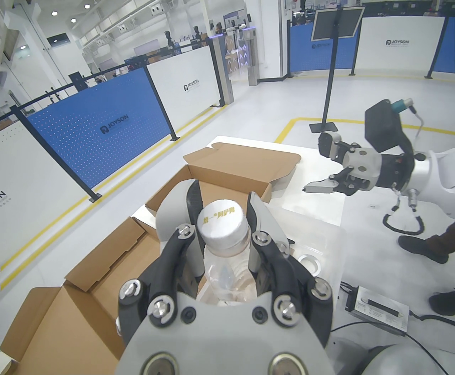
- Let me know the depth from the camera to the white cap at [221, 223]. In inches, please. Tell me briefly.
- The depth of the white cap at [221, 223] is 4.4 in.
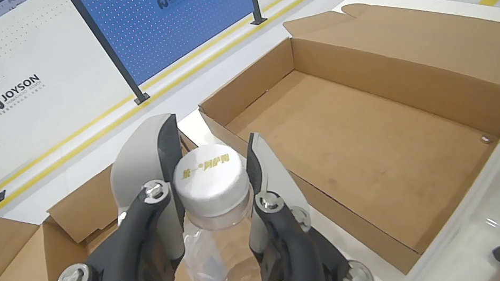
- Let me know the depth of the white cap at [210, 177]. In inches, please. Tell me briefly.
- The depth of the white cap at [210, 177] is 4.5 in.
